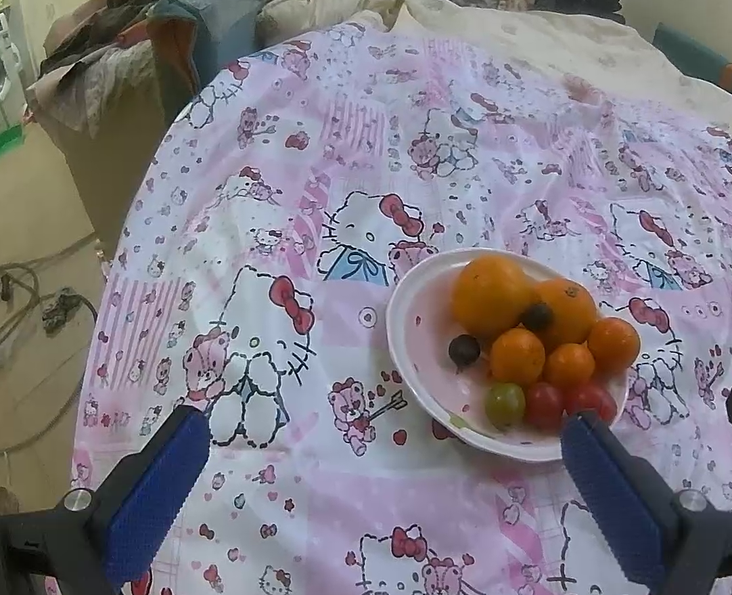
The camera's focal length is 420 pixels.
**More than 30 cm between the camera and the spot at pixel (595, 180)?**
Yes.

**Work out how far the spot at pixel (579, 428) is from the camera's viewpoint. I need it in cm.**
Along the camera's viewing axis, the spot at pixel (579, 428) is 10 cm out.

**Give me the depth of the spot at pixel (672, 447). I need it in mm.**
Along the camera's viewing axis, the spot at pixel (672, 447) is 244 mm out.

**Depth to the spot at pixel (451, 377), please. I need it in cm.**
The spot at pixel (451, 377) has a depth from the camera of 30 cm.

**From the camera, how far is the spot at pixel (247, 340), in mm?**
From the viewpoint of this photo, the spot at pixel (247, 340) is 270 mm away.

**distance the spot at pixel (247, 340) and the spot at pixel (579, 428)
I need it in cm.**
Going straight from the spot at pixel (247, 340) to the spot at pixel (579, 428) covers 22 cm.

